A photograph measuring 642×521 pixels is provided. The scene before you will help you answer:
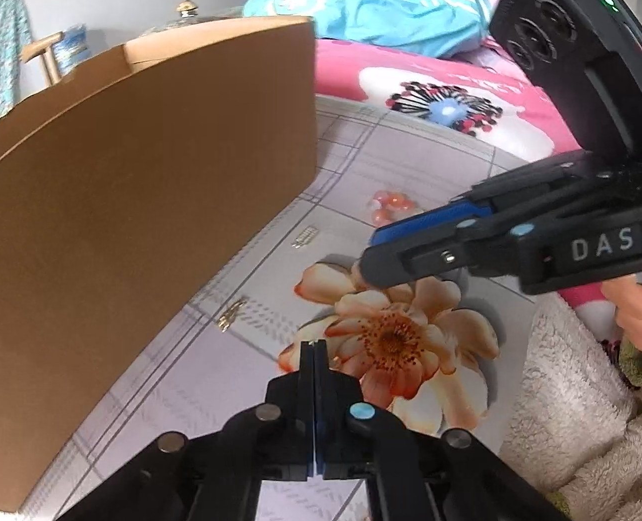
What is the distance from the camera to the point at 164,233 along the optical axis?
114 millimetres

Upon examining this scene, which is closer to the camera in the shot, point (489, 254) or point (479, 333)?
point (489, 254)

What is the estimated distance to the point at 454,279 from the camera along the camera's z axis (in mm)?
162

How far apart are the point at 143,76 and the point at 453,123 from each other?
27.9 centimetres

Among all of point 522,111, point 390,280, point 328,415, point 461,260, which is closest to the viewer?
point 328,415

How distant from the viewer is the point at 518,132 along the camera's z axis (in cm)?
24.4

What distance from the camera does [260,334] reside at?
140 mm

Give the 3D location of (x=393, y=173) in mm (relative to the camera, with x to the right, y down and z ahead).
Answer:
(52, -62, 211)

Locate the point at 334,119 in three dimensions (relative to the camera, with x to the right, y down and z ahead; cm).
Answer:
(1.3, -12.4, 24.9)

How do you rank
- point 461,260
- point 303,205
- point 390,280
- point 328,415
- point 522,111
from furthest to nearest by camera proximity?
point 522,111 → point 303,205 → point 390,280 → point 461,260 → point 328,415

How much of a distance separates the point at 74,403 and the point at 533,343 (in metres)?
0.265

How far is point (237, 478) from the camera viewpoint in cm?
5.0

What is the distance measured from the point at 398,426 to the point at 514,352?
0.337 ft

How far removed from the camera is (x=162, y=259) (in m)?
0.119

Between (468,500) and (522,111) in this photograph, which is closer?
(468,500)

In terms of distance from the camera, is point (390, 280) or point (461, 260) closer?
point (461, 260)

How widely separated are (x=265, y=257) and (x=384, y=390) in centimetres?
9.5

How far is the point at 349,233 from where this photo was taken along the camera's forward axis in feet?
0.600

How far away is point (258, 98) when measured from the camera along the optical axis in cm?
12.3

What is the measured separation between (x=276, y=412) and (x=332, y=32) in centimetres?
65.0

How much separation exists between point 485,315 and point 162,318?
0.547 feet

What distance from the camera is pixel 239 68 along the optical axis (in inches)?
4.06

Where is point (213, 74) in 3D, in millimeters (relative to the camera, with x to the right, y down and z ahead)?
(-39, -70, 94)
